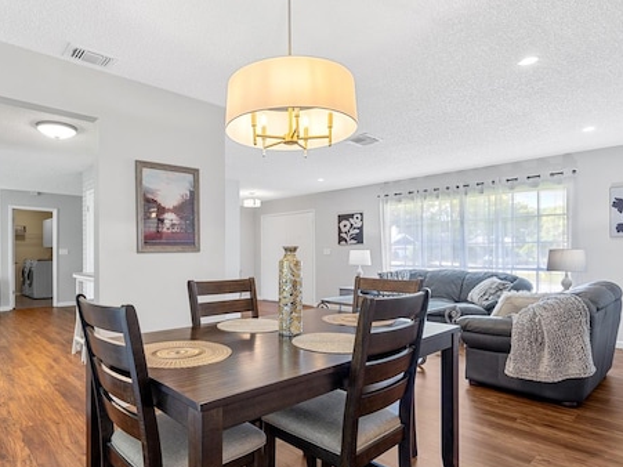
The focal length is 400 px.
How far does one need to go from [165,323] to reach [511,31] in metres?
2.84

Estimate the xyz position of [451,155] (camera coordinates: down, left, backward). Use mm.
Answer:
(-934, -1649, -5143)

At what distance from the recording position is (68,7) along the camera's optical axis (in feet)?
6.18

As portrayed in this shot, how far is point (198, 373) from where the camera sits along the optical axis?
121 cm

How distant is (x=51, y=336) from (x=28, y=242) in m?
6.14

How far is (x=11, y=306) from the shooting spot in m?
6.71

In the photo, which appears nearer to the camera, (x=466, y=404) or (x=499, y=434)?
(x=499, y=434)

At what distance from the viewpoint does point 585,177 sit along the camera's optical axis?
518 cm

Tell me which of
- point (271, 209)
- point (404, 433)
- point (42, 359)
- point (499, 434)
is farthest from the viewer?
point (271, 209)

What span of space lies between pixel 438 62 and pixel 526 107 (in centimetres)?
127

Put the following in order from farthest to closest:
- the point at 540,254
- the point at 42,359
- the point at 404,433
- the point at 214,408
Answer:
the point at 540,254 > the point at 42,359 > the point at 404,433 > the point at 214,408

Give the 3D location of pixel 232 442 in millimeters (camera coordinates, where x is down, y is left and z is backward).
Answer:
(699, 266, -1282)

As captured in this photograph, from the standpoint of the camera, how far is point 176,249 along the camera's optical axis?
9.70 feet

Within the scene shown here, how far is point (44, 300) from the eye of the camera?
25.7 ft

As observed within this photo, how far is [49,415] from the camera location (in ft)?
7.96

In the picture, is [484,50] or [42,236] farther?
[42,236]

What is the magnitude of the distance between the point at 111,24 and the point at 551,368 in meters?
3.49

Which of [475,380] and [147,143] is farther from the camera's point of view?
[475,380]

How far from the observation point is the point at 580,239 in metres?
5.18

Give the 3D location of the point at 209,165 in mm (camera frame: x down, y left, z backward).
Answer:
(-555, 847, -3207)

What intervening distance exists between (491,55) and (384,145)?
1.98m

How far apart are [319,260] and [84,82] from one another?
5943 millimetres

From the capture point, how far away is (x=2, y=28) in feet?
6.61
